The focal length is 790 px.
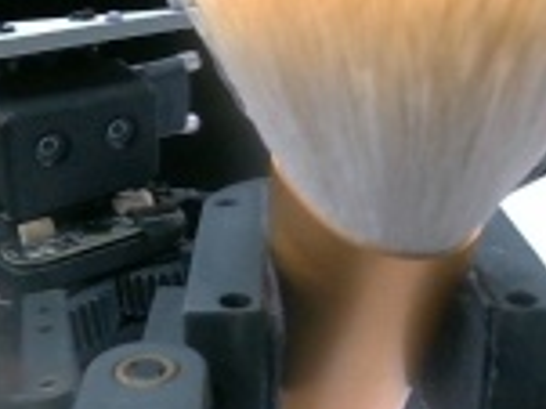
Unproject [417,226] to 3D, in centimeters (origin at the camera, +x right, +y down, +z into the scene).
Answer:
(1.3, 0.2, 7.2)

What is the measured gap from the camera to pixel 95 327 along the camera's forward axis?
19.8 cm

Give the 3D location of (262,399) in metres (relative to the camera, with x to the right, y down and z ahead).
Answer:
(-0.001, 0.019, 0.077)

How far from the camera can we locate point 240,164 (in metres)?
1.20

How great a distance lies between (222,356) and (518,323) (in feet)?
0.09

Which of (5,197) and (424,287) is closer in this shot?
(424,287)

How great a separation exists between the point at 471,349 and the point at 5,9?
1.14 m

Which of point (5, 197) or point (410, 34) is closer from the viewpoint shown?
point (410, 34)

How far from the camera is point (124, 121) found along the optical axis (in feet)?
0.71

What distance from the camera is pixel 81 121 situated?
0.21 metres

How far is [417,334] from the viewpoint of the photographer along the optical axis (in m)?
0.09

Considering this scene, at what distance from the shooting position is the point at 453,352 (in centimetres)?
8.3

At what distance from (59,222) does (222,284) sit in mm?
146

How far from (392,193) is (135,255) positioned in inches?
5.75

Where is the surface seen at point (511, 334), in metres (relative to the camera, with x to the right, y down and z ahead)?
(0.022, 0.012, 0.073)

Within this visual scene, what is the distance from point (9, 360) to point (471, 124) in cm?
14.4

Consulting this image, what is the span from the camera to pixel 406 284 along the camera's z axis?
0.257 feet

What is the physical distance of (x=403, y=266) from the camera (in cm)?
7.7

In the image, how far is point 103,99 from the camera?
21.0 centimetres

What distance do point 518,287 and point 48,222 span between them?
6.28 inches
